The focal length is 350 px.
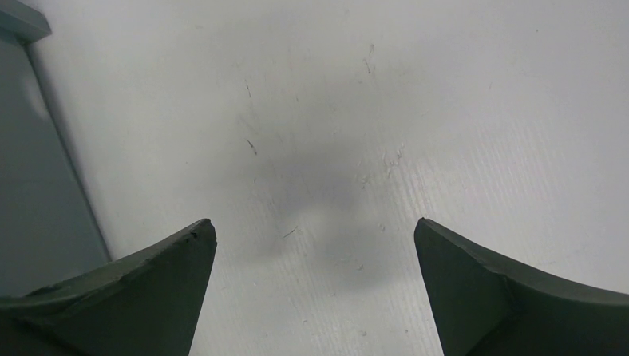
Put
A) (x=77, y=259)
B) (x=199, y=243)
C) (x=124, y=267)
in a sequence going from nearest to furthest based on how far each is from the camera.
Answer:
(x=124, y=267)
(x=199, y=243)
(x=77, y=259)

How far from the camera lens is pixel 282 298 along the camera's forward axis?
253mm

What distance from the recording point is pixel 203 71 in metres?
0.257

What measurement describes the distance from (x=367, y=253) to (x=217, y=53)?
0.183m

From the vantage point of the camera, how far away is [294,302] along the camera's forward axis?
9.92 inches

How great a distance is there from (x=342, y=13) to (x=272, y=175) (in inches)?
4.98

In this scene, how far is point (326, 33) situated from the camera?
0.818 feet

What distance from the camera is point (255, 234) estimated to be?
254 millimetres

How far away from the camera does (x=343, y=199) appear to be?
0.248m

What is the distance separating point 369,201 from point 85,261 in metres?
0.201

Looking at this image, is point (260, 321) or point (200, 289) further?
point (260, 321)

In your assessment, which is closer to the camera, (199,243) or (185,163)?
(199,243)

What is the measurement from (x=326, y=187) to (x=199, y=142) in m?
0.100

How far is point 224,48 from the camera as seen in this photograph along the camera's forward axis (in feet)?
0.838

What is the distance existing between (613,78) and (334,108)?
0.631ft

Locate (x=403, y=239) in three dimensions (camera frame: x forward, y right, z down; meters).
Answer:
(0.245, 0.064, 0.044)

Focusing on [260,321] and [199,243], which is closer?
[199,243]

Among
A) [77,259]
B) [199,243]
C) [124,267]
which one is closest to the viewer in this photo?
[124,267]

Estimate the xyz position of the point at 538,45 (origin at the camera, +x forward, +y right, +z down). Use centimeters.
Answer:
(23.7, 15.5, -9.2)

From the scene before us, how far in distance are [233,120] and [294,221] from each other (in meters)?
0.087

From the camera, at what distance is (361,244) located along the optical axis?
0.248 m

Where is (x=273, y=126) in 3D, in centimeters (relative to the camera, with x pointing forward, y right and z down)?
(25.3, -3.0, -3.7)

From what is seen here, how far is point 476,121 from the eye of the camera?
241 millimetres
